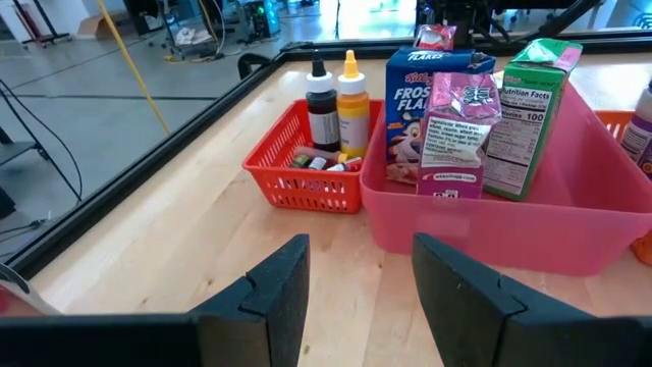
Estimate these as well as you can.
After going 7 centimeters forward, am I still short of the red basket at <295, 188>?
yes

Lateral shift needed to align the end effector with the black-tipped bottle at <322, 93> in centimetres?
left: 1.8 centimeters

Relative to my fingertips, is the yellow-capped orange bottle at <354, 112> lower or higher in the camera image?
higher

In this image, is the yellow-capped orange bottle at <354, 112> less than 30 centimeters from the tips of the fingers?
yes

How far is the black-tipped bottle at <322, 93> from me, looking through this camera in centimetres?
around 34.5 centimeters

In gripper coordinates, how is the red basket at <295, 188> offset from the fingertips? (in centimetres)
left: 4.1 centimeters, down: 4.8 centimeters, forward: 18.5 centimeters

